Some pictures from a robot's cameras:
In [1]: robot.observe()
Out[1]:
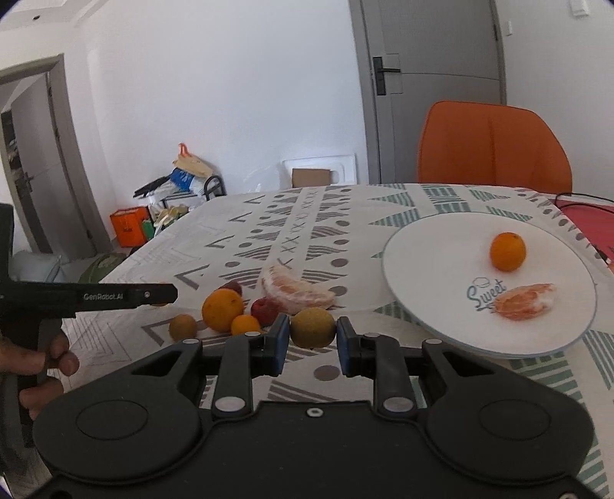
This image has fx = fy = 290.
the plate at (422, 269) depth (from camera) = 0.26 m
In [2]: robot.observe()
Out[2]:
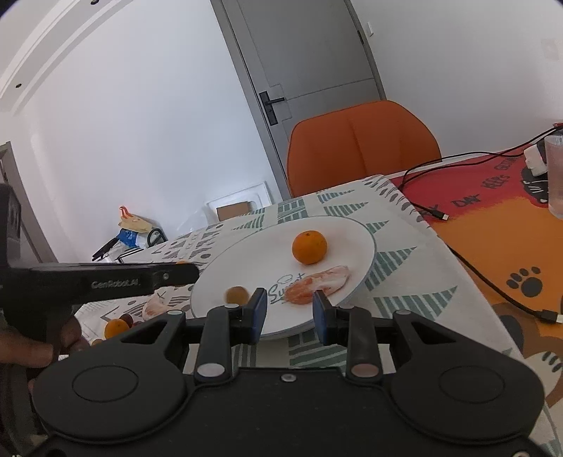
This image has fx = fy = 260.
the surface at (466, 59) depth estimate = 0.59 m
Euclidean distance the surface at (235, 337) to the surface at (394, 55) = 1.54 m
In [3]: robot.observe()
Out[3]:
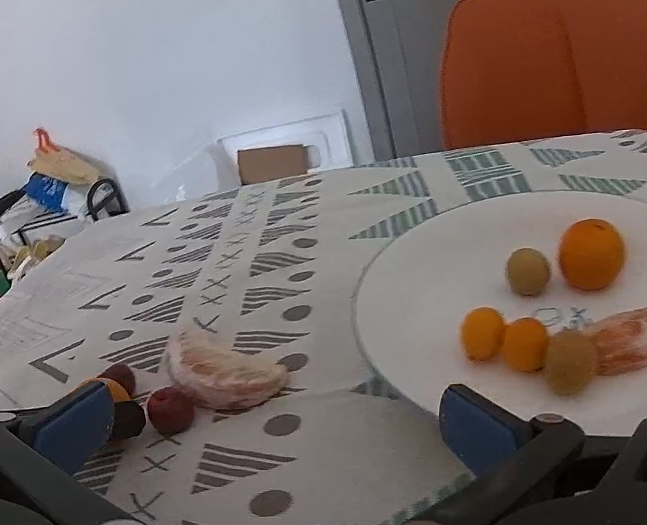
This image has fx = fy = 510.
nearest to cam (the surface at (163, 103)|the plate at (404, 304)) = The plate at (404, 304)
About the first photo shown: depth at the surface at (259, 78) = 1.50 m
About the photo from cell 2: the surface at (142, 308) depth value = 0.32 m
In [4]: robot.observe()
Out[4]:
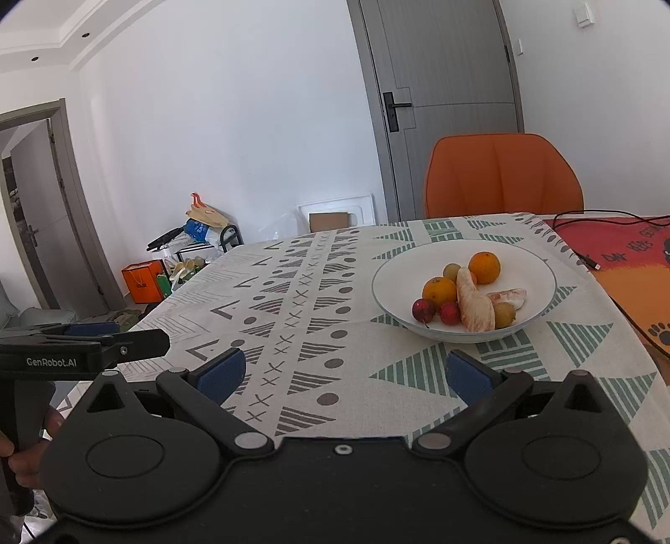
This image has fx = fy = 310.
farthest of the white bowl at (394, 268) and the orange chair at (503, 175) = The orange chair
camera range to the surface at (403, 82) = 1.47 m
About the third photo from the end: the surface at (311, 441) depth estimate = 0.04 m
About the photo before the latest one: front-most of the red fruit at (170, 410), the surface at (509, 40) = The red fruit at (170, 410)
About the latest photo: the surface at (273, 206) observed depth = 1.94 m
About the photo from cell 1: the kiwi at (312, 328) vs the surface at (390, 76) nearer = The kiwi at (312, 328)
